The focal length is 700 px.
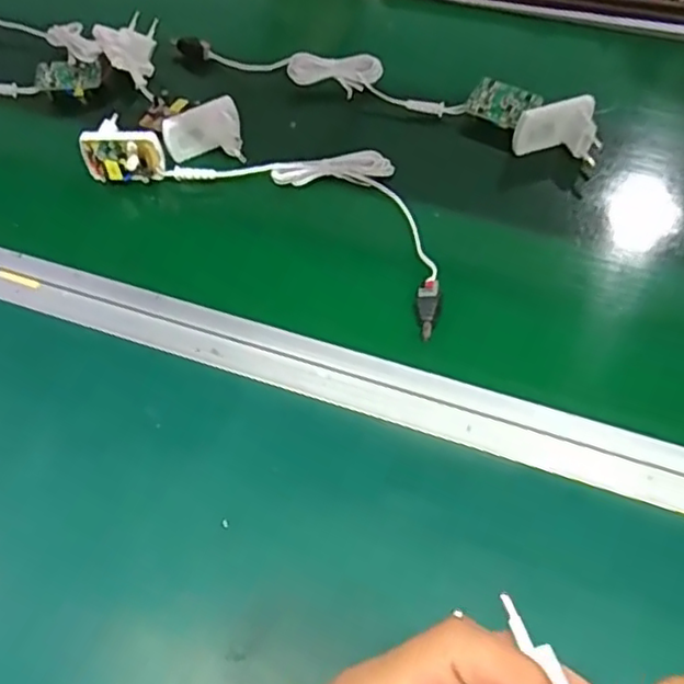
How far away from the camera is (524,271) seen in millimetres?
692

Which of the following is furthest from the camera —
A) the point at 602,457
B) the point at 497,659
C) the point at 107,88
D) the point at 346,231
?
the point at 107,88

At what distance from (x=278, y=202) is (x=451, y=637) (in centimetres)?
40.7

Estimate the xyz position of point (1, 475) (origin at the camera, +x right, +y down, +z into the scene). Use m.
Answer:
(-0.199, 0.078, 0.411)

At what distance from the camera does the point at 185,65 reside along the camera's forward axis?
2.206 feet

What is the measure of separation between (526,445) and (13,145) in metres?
0.53

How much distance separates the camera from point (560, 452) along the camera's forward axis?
0.40 metres

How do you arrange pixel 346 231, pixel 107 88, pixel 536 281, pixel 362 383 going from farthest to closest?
1. pixel 536 281
2. pixel 107 88
3. pixel 346 231
4. pixel 362 383

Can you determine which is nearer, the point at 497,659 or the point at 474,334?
the point at 497,659

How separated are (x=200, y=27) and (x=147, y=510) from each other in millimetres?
810

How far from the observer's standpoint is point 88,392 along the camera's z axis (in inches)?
16.86

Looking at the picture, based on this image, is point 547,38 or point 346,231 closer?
point 346,231

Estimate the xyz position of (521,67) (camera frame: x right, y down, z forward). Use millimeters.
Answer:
(181, -278, 710)

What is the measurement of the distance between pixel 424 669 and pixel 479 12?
664 millimetres

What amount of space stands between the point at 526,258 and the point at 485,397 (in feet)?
0.98

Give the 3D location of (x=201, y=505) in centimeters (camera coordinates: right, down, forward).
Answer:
(-8.1, 9.5, 40.5)

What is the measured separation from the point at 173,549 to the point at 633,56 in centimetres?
58.7

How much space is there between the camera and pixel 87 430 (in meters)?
0.42

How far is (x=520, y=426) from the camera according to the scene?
0.41 metres

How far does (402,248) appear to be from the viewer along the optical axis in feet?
1.81

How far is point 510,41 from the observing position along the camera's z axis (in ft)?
2.31

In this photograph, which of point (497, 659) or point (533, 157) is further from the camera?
point (533, 157)

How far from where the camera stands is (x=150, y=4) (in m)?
0.95
